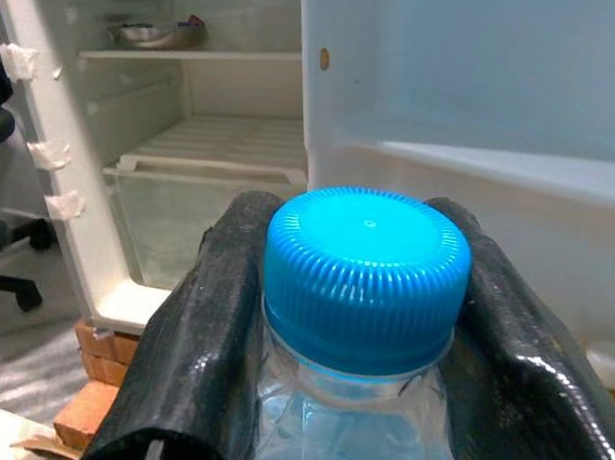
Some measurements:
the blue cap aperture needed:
3 centimetres
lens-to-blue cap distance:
6 centimetres
